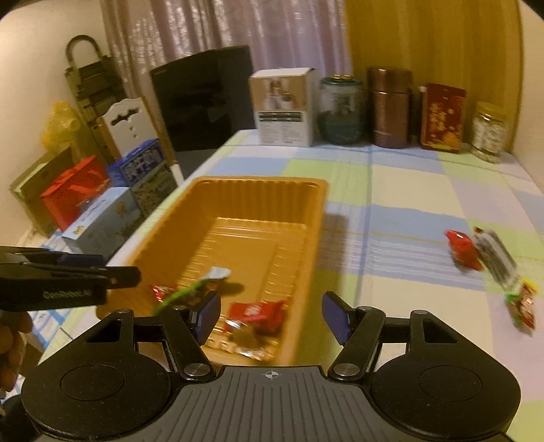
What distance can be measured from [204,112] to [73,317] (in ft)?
2.546

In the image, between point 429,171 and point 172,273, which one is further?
point 429,171

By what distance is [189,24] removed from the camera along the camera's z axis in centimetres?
116.5

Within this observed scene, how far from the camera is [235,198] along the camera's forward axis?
38.7 centimetres

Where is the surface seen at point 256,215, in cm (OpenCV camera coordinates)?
(-2.2, -3.1, 39.1)

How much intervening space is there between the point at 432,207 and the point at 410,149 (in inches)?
9.28

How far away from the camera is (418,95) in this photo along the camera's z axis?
0.486 metres

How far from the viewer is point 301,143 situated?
58.3 cm

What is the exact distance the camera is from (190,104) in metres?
0.806

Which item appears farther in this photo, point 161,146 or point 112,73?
point 112,73

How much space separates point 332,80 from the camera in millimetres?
494

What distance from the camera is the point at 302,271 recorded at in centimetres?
22.8

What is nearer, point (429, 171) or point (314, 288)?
point (314, 288)

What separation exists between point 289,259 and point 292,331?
0.494 ft

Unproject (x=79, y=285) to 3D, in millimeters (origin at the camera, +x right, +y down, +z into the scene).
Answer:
(-121, 32, 125)

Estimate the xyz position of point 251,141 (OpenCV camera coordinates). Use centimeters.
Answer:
(-5.2, -25.2, 65.6)

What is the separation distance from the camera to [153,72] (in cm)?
74.4

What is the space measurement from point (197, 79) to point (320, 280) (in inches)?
31.23

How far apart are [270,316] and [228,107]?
0.756 metres

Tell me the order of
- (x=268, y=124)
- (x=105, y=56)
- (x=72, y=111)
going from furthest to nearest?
(x=105, y=56), (x=72, y=111), (x=268, y=124)

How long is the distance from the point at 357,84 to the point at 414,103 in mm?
158

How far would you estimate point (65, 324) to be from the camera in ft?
0.916

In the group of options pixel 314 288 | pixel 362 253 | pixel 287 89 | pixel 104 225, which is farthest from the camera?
pixel 104 225
